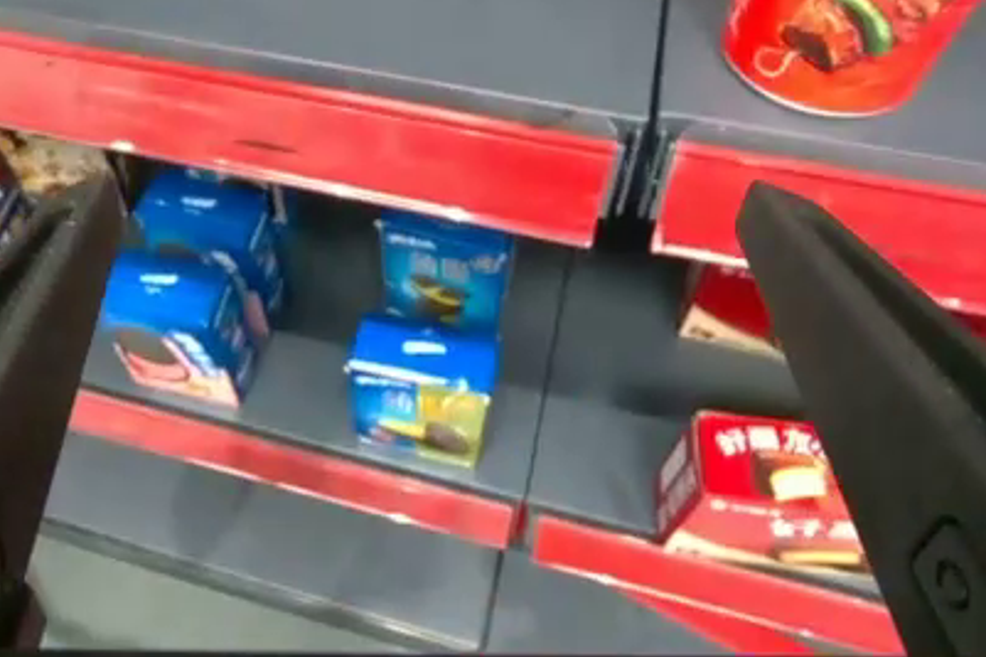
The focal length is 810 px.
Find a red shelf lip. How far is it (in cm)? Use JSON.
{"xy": [475, 168], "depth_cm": 28.6}
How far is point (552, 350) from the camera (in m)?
0.69
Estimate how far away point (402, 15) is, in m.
0.31
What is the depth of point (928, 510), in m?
0.08
